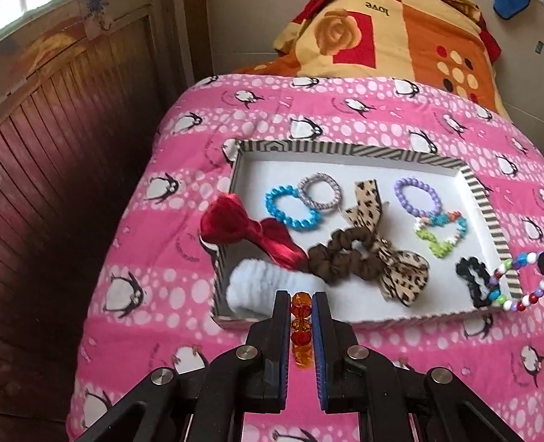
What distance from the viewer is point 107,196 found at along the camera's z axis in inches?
17.67

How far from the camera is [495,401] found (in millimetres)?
166

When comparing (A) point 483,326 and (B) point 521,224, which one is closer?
(A) point 483,326

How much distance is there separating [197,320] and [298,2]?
2.474 feet

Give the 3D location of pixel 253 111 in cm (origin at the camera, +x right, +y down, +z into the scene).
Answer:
(-3.2, -17.6, 41.8)

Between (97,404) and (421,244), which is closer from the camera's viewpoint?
(97,404)

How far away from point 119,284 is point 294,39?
2.113 ft

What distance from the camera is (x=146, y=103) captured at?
20.86 inches

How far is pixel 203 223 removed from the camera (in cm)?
23.1

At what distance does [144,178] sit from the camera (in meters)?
0.347

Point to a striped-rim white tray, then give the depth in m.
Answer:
(349, 150), 0.342 m

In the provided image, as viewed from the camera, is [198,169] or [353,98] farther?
[353,98]

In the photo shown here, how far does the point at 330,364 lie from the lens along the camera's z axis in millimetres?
73

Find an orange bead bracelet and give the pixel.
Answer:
(301,331)

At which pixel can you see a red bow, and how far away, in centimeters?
[254, 232], 25.7 centimeters

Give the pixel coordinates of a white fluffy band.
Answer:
(254, 284)

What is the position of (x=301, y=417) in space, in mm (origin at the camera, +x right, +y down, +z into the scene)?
(21, 166, 188)

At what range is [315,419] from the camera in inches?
7.32

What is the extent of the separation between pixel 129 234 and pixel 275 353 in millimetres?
275

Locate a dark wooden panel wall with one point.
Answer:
(36, 167)

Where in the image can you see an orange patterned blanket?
(391, 29)

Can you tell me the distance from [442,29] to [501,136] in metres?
0.300

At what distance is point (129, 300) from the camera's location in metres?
0.249
